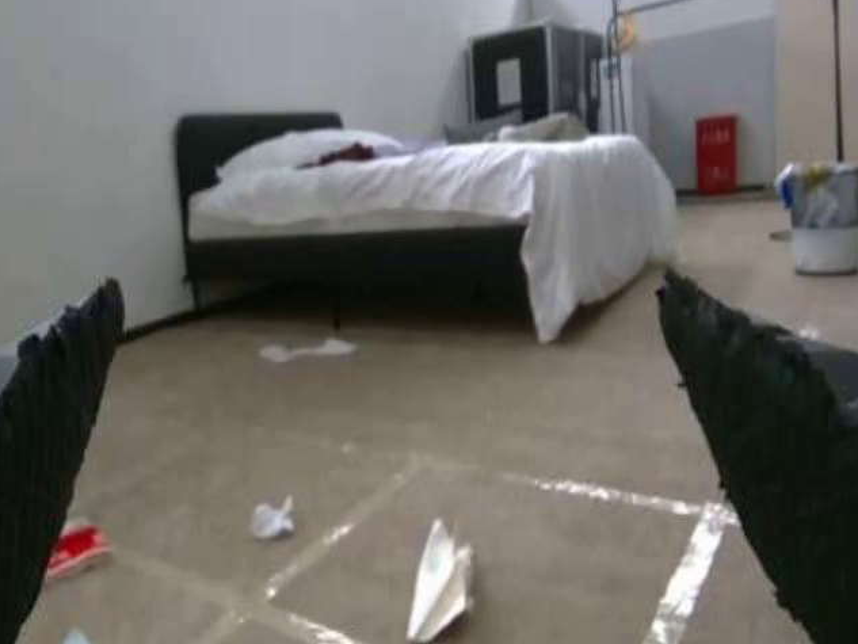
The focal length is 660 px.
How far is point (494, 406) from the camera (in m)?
1.872
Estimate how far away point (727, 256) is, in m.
3.415
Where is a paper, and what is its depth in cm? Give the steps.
Pixel: (442, 597)
Edge pixels: (416, 579), (469, 588)
Apparent size = sqrt((469 - 416)^2 + (588 - 579)^2) = 54 px
Physical size: about 8.9 cm
Distance from the camera = focal length * physical size / apparent size = 660 * 8.9 / 54 = 108.8 cm
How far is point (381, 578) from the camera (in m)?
1.163
